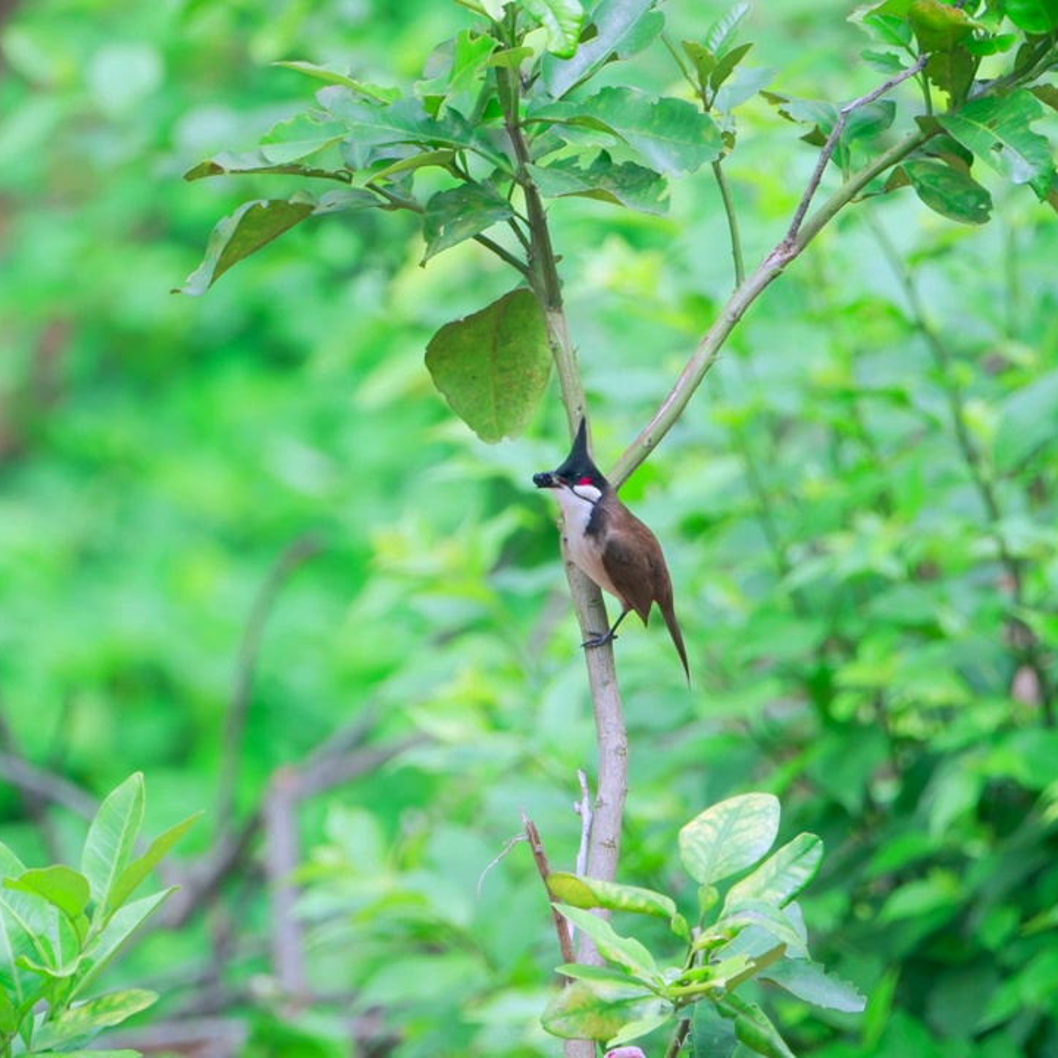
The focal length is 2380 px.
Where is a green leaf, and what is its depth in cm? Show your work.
Position in the image: (263, 229)
Endpoints: (172, 293), (369, 193)
Apparent size = √((369 - 172)² + (293 - 193)²) = 221 px
Real size ≈ 13.8 cm
Distance from the camera = focal length · real size / apparent size = 2380 · 13.8 / 221 = 148.6 cm
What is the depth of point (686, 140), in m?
1.469
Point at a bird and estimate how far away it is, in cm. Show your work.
Position in the image: (612, 542)
Endpoints: (565, 460), (689, 684)
Apparent size = √((689 - 565)² + (684 - 460)²) = 256 px
Real size ≈ 17.2 cm
Distance from the camera = focal length · real size / apparent size = 2380 · 17.2 / 256 = 159.9 cm
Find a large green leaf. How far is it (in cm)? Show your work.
Position in the image: (492, 363)
Endpoints: (478, 435), (512, 290)
Apparent size = √((512 - 478)² + (435 - 290)²) = 149 px
Real size ≈ 9.8 cm
Distance from the camera = focal length · real size / apparent size = 2380 · 9.8 / 149 = 156.5 cm
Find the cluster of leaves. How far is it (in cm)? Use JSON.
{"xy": [21, 944], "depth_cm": 154.1}
